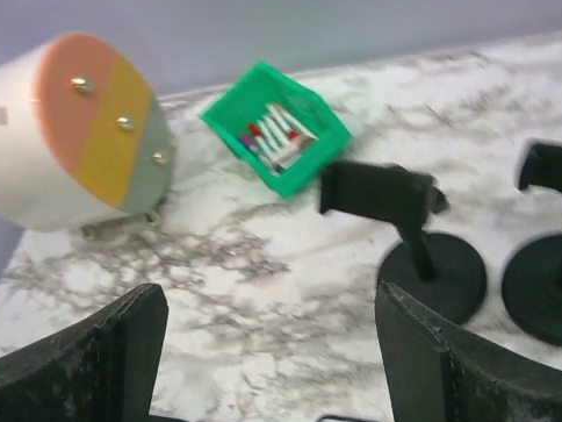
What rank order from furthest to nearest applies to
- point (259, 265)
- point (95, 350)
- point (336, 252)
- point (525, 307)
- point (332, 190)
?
point (259, 265), point (336, 252), point (525, 307), point (332, 190), point (95, 350)

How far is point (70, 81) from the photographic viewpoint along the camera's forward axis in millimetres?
556

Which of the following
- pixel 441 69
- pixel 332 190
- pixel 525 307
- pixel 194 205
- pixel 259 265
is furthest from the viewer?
pixel 194 205

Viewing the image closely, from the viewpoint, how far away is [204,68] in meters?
0.78

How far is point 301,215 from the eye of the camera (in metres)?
0.59

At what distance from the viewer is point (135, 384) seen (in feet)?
0.38

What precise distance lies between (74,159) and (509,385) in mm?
555

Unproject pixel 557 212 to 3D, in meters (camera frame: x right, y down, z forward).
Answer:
(0.283, 0.001, 0.458)

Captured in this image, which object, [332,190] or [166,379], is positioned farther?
[166,379]

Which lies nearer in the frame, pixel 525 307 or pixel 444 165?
pixel 525 307

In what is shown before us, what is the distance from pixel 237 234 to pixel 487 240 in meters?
0.31

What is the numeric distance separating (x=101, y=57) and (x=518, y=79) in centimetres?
53.7

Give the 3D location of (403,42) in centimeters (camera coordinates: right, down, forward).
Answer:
(17.3, -23.7, 65.1)

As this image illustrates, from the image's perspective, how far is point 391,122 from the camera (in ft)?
1.99

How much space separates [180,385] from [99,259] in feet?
0.89

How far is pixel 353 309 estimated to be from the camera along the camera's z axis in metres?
0.49

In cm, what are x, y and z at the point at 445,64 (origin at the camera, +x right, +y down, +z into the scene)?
(22.3, -19.8, 62.3)

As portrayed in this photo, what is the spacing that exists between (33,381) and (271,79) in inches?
24.25

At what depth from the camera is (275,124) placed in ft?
2.23

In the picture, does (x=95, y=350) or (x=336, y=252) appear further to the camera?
(x=336, y=252)

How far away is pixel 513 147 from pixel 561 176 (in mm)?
282

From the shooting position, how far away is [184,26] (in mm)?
716

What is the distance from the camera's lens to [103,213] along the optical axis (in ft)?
2.00
